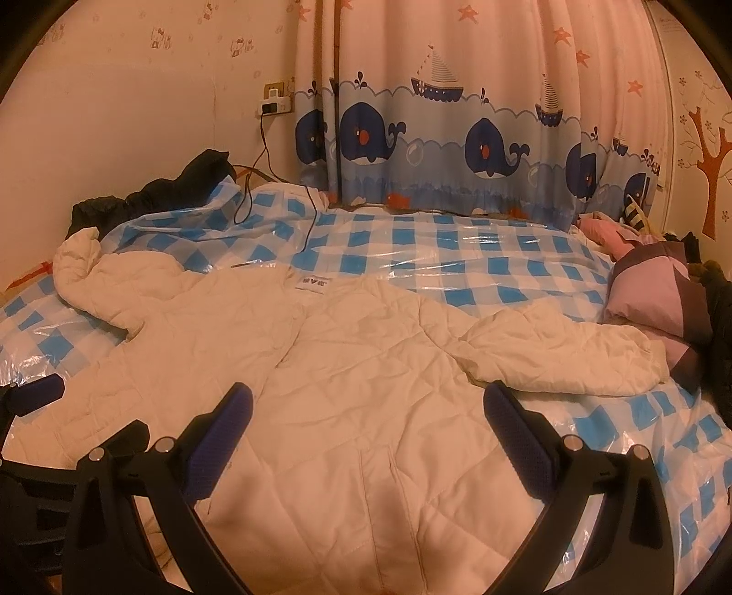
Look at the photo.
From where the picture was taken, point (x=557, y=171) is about 78 cm away.
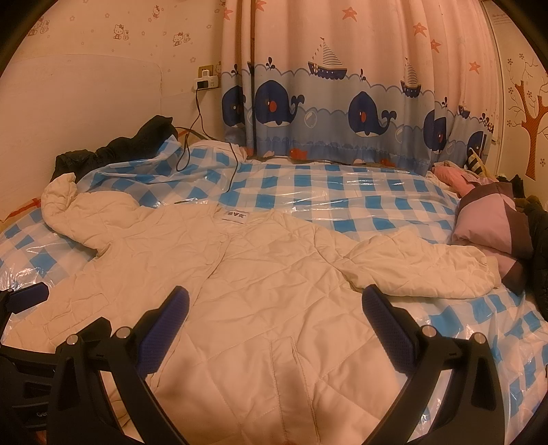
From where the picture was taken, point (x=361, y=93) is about 80 cm away.
